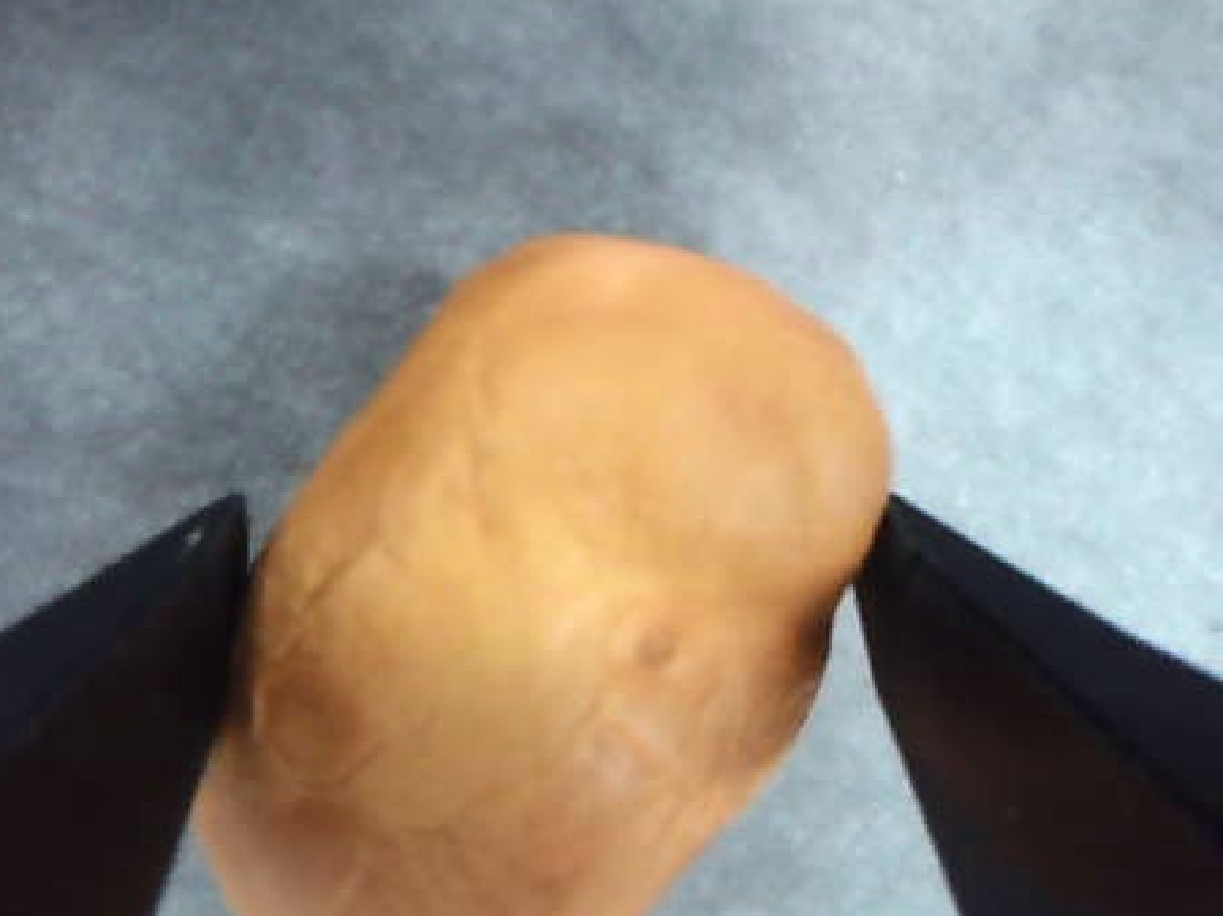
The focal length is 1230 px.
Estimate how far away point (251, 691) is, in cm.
11.2
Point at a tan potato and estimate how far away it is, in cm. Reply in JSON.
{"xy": [550, 580], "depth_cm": 10.0}
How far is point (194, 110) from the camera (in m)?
0.153
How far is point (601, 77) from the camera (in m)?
0.155
